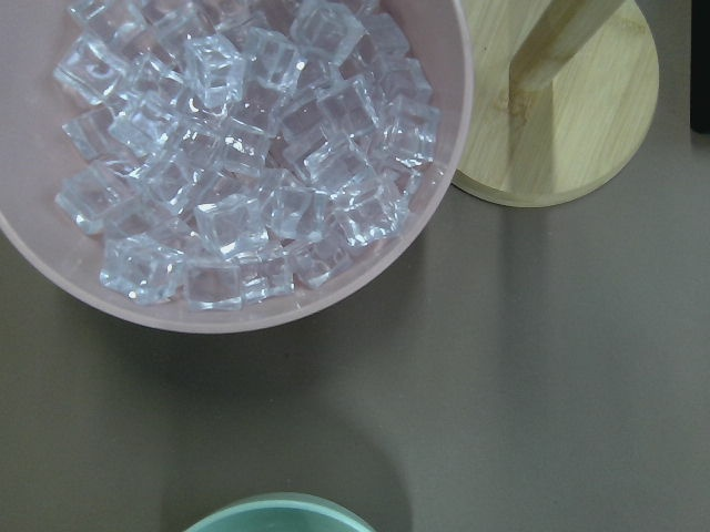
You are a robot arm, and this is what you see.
To grasp the ice at (87,196), what opening width is needed? Answer in centimeters. 3 cm
